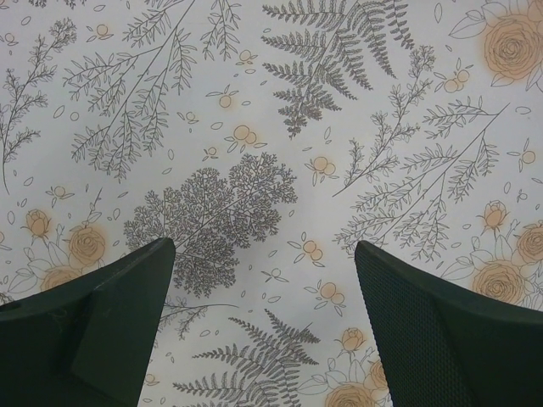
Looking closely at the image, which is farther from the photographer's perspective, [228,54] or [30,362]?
[228,54]

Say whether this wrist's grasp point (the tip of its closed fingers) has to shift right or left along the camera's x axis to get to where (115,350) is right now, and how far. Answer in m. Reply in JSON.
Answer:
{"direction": "left", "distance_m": 0.041}

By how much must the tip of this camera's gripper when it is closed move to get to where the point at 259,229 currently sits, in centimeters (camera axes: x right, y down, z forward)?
(-0.3, -0.1, 9.4)

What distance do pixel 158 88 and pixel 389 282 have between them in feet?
0.65

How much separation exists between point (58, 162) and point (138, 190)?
0.199ft

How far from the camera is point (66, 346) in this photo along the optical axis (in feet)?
0.23

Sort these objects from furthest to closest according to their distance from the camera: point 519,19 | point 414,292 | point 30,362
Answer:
1. point 519,19
2. point 414,292
3. point 30,362

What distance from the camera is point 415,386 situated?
89 millimetres

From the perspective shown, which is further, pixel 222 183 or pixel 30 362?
pixel 222 183

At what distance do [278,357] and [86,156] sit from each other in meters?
0.21

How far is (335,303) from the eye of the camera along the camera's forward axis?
0.25m

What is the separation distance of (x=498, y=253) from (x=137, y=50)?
298 millimetres

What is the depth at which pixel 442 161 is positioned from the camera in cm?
23.6

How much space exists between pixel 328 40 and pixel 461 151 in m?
0.12

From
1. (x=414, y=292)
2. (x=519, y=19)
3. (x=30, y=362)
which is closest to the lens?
(x=30, y=362)

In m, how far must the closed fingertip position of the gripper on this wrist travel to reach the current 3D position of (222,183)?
0.10

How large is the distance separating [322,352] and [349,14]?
0.24 meters

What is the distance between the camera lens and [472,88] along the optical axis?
230 mm

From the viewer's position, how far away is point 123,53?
0.23 meters

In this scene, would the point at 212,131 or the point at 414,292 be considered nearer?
the point at 414,292

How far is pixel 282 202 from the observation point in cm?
24.1

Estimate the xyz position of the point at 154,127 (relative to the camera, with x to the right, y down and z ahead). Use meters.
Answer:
(-0.078, -0.056, 0.234)

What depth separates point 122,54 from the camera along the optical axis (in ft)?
0.75

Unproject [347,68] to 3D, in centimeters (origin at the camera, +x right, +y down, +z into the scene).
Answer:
(5.7, -9.5, 22.8)

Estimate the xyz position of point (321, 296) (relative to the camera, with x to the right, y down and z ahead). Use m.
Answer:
(0.042, 0.068, 0.250)

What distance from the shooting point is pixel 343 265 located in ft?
0.81

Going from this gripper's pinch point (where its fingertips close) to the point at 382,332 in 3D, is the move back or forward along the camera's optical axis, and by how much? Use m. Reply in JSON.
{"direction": "back", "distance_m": 0.036}
